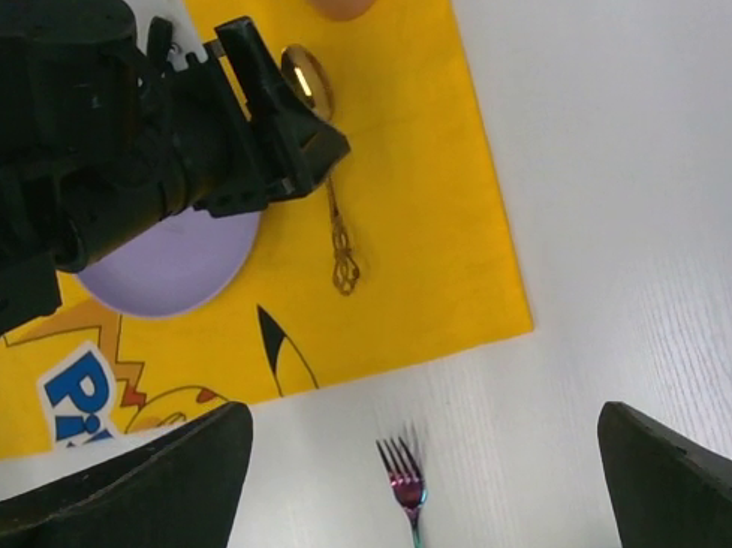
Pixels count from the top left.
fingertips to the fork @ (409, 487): 33.4 cm
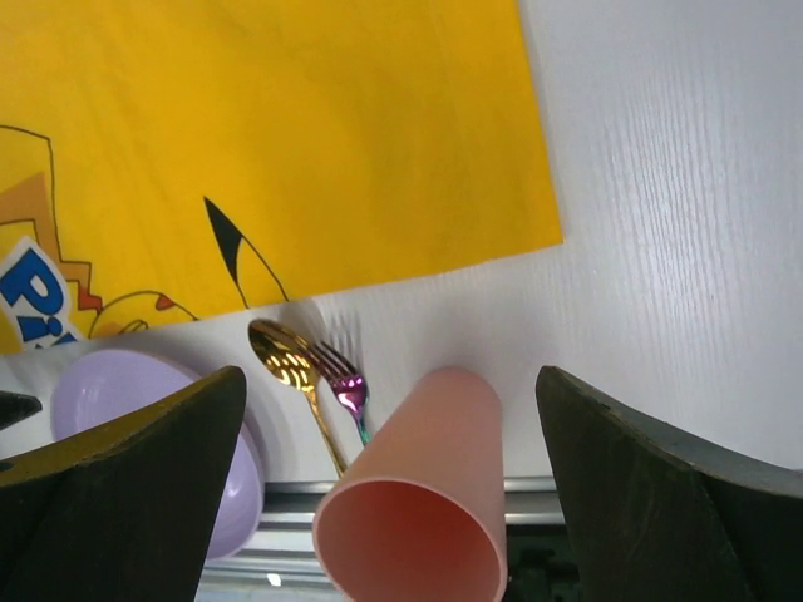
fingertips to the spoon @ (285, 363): 19.7 cm
